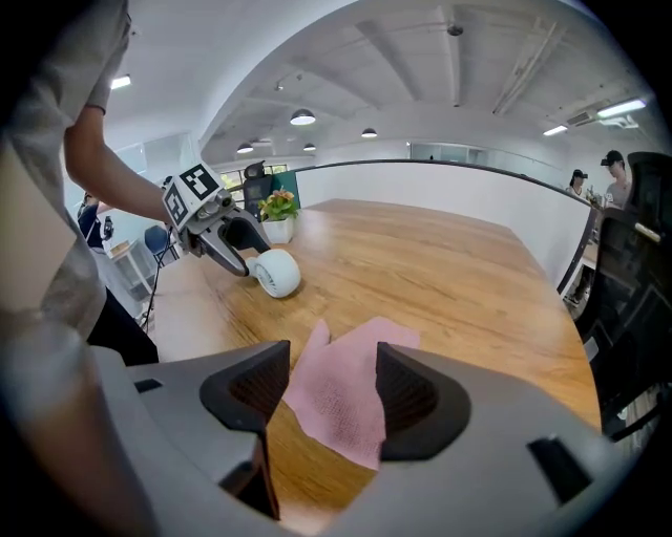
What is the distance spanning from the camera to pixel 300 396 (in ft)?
0.387

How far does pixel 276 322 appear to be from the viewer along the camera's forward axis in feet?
0.677

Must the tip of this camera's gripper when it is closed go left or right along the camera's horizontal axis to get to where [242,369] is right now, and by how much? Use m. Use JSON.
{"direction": "left", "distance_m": 0.032}

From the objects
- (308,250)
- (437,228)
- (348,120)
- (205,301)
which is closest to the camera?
(205,301)

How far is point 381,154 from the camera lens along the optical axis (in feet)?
15.932

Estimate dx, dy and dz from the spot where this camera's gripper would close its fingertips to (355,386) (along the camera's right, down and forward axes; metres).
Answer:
(0.024, 0.057, 0.017)

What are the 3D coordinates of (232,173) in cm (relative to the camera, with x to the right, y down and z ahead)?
(-313.7, -279.6, 387.4)

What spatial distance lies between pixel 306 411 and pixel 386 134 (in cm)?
660.6

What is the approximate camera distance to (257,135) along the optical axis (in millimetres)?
3702

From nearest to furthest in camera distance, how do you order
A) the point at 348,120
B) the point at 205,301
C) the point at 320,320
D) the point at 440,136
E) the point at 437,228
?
the point at 320,320 → the point at 205,301 → the point at 437,228 → the point at 440,136 → the point at 348,120

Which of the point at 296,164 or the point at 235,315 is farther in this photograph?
the point at 296,164

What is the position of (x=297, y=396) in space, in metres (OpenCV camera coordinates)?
(-0.036, 0.120, 0.119)

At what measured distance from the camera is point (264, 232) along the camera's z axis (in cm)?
29.1

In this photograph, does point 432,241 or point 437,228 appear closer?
point 432,241

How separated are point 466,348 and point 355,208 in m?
0.705

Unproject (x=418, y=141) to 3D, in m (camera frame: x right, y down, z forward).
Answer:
(2.701, -4.153, 4.101)

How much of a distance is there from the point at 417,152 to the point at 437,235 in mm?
6081

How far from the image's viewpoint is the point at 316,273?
0.986ft

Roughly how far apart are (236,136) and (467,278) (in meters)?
5.761

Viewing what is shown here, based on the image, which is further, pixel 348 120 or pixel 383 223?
pixel 348 120

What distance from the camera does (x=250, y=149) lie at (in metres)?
3.776

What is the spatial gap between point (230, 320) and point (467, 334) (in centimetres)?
33.6

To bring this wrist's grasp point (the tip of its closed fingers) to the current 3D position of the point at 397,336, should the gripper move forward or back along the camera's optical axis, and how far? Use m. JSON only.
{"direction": "forward", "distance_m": 0.065}

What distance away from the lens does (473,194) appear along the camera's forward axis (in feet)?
1.822

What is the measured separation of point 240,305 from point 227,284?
0.278 ft

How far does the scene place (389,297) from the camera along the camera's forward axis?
0.236 meters

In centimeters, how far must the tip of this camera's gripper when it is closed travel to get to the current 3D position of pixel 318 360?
5.6
